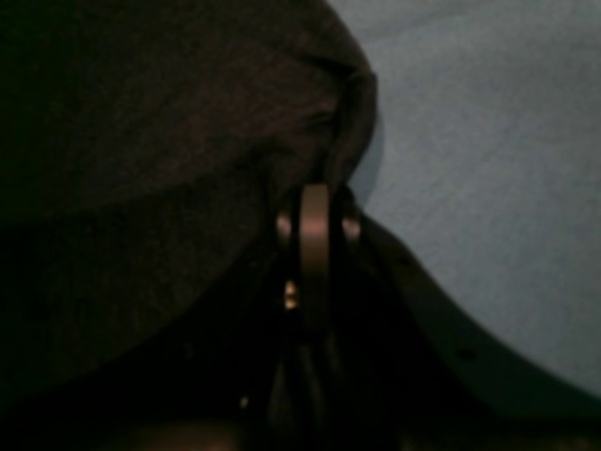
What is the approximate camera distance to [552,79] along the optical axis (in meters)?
0.111

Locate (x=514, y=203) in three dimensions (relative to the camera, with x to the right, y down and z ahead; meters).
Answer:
(0.069, -0.007, 0.105)

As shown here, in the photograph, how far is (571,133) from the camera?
105mm

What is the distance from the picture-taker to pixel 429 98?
122 millimetres

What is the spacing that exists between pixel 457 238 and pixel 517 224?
1.9 centimetres

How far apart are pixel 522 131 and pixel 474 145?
1.6 cm

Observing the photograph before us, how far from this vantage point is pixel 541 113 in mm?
109

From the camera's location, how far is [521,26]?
119 millimetres

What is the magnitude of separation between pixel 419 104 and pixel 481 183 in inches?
1.43

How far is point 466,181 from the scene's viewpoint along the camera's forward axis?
112 mm

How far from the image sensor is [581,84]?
108mm

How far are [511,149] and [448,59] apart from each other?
4.2 cm

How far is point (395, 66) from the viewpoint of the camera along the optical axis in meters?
0.129

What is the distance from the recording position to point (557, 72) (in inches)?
4.37

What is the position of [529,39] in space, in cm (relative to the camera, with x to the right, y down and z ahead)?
(8.2, -6.7, 11.6)

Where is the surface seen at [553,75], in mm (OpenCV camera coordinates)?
(87, -52, 111)

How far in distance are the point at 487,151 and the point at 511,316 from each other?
54 millimetres
